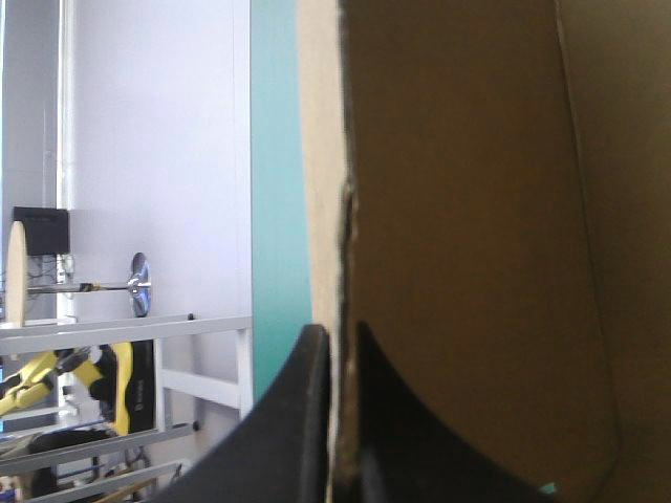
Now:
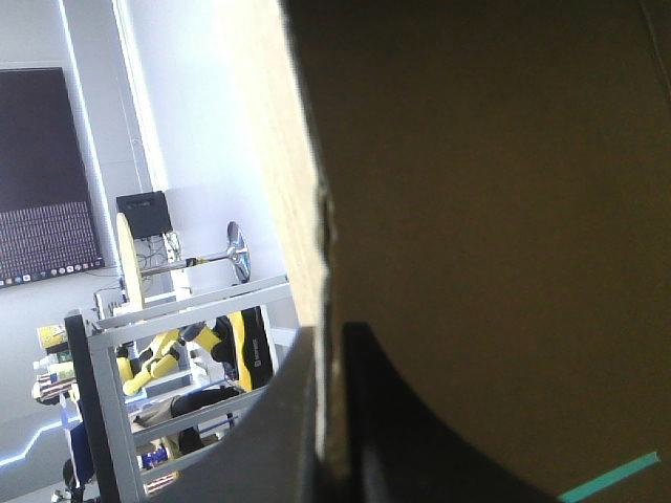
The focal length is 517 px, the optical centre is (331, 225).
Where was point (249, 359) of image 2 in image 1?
[130, 402]
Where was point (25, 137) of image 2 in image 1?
out of view
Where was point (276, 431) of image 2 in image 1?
on the gripper
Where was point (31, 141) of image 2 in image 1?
out of view
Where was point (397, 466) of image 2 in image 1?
on the gripper
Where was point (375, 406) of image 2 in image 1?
on the gripper
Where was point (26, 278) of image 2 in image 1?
out of view
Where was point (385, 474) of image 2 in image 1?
on the gripper
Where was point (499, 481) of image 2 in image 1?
on the gripper
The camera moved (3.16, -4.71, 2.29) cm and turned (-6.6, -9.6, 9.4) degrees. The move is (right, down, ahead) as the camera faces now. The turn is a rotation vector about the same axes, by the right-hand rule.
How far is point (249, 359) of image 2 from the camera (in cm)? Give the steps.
In image 1: (130, 402)
Lens distortion: small
Corrected for the turn = (130, 402) rotated by (6.6, 9.6, -9.4) degrees = (253, 353)
Disparity in y = 353 - 359 = -6 px, too small to triangulate
Estimated depth ≈ 365.1 cm
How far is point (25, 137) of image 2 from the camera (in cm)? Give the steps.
In image 1: out of view, so can't triangulate
Estimated depth ≈ 442.1 cm
